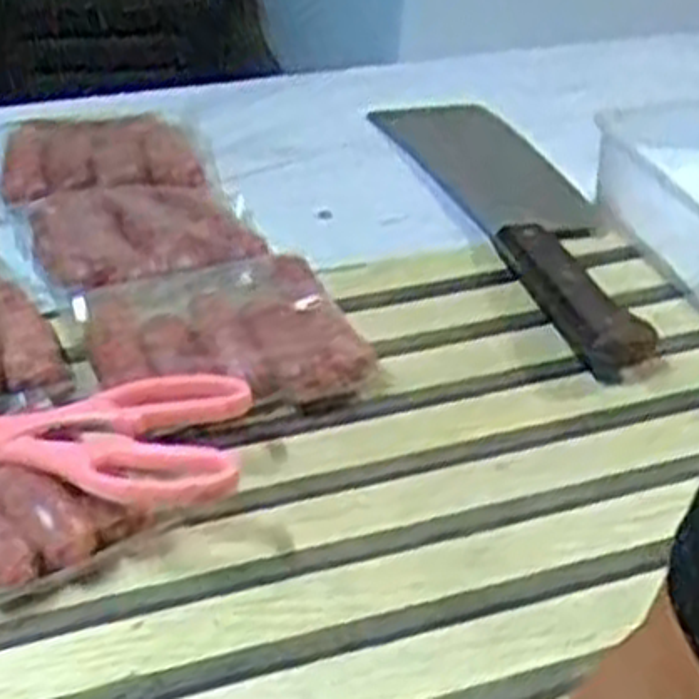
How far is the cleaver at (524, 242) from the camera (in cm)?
78.1
